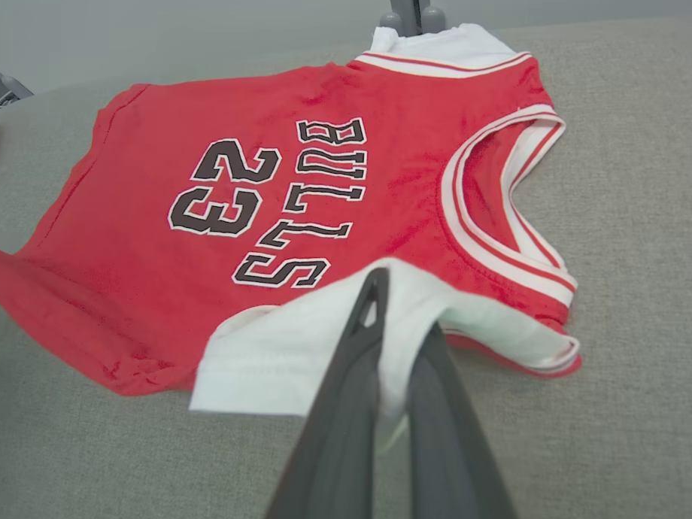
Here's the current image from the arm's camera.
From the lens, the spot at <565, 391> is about 17.3cm away.
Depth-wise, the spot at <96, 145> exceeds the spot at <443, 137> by 13.2cm.
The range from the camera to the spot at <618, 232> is 19.8cm.
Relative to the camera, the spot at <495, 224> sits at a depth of 21.2cm.
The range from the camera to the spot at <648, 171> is 20.9cm.
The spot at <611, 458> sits 15.6cm from the camera.
